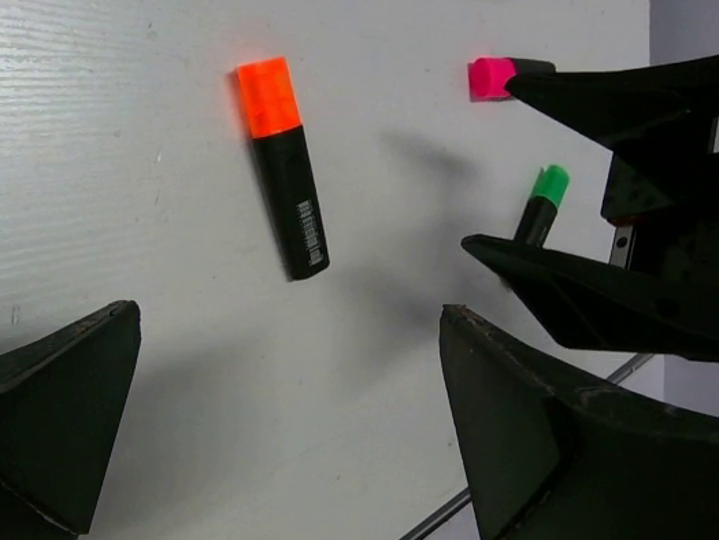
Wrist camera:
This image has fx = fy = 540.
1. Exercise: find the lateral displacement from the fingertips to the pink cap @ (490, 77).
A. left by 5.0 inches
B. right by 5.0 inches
B
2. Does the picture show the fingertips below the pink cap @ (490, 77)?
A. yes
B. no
A
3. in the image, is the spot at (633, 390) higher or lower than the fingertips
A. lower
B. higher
A
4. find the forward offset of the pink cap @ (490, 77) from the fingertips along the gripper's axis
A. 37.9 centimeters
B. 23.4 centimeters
B
